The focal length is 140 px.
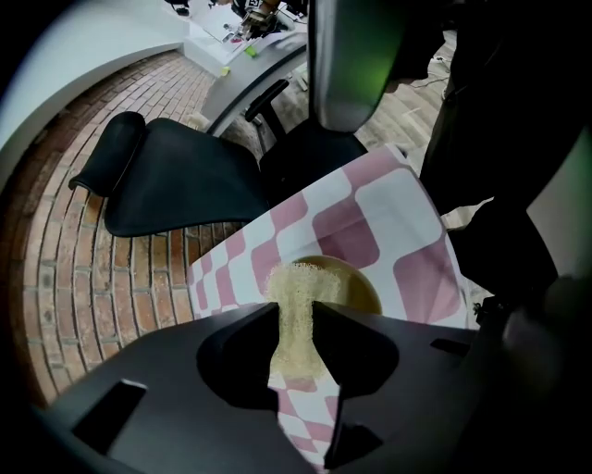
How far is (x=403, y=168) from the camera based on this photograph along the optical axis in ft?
0.45

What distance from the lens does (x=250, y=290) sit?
24.6 cm

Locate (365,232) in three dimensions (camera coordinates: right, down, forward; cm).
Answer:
(8.4, -0.3, 15.8)

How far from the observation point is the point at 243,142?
1.14m

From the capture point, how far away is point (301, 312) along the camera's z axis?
0.11 m

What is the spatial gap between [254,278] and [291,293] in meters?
0.15

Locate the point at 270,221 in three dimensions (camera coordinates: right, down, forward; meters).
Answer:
(-0.043, -0.024, 0.235)

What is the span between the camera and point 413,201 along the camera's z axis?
0.13 m

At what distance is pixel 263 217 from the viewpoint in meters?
0.24

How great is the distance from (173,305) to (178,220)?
27.0 cm

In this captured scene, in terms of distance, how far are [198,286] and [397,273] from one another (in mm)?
479

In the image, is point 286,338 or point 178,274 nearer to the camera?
point 286,338

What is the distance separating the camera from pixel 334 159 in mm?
507

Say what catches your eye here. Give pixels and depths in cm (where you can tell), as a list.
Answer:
- pink-and-white checked tablecloth (389, 208): 14.6 cm
- pale yellow sponge (294, 311): 10.7 cm
- olive-yellow bowl (356, 285)

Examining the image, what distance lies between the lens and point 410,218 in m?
0.13

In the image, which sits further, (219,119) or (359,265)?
(219,119)

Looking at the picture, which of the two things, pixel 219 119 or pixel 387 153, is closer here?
pixel 387 153
